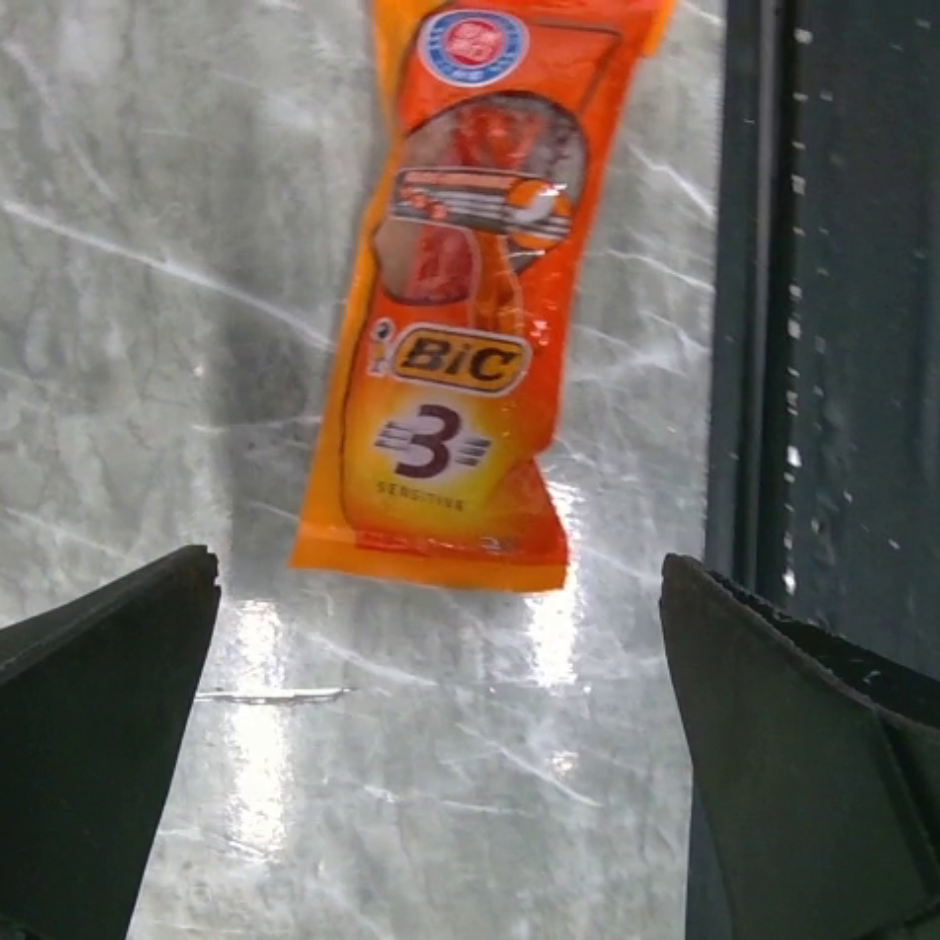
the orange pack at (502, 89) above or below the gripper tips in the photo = Above.
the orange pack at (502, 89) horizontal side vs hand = Right.
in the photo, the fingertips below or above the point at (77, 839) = Above.
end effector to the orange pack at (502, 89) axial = 10.8 cm.
